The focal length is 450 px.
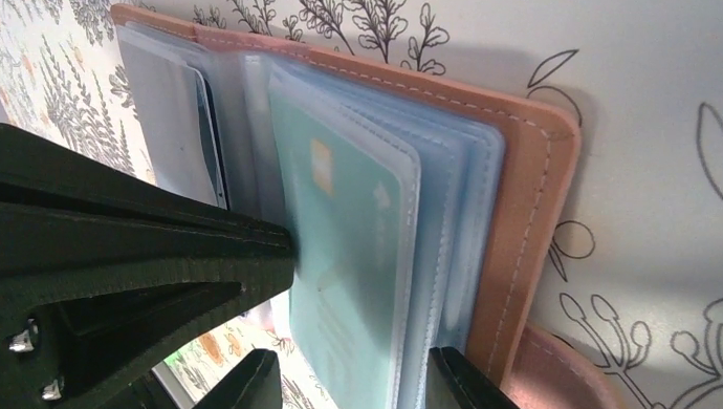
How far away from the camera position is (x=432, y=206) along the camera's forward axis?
2.97 inches

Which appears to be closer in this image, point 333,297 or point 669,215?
point 669,215

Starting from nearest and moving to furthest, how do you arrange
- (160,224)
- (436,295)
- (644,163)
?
(644,163), (436,295), (160,224)

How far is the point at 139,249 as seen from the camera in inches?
3.87

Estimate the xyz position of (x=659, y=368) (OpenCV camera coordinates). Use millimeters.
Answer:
(47, 26, 72)

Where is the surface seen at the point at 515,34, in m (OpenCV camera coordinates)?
(0.023, -0.025, 0.068)

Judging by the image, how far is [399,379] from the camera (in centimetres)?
9.7

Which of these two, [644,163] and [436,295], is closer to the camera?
[644,163]

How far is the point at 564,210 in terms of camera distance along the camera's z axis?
73 millimetres

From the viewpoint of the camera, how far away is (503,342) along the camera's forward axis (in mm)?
84

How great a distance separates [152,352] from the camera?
0.379 ft

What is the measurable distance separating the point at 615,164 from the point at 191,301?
0.347ft

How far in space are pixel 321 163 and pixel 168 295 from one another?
0.210 feet

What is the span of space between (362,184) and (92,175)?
0.07 meters

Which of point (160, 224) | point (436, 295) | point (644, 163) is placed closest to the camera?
point (644, 163)

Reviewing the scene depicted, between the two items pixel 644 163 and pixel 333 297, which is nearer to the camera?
pixel 644 163

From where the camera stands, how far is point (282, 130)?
4.13 inches

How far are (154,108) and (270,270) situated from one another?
0.07 m

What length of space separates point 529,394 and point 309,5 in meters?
0.09

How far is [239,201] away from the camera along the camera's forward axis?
0.433 ft

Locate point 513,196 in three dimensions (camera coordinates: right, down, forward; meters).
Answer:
(0.025, -0.001, 0.074)

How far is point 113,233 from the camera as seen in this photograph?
0.316ft

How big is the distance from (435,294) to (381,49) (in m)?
0.05
